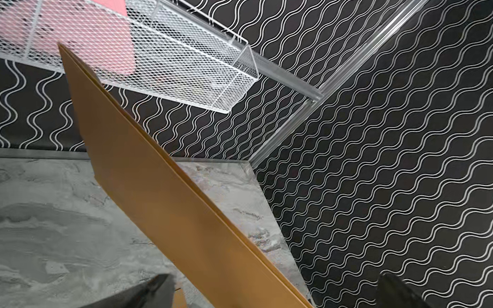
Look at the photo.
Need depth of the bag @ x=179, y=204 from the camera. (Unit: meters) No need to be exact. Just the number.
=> 0.21
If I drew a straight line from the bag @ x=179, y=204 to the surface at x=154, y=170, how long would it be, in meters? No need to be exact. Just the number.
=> 0.03
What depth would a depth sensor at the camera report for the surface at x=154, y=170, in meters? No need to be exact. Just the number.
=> 0.20
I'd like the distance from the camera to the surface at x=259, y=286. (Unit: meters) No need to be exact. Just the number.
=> 0.20
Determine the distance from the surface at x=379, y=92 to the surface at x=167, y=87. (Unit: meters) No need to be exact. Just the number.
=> 0.66
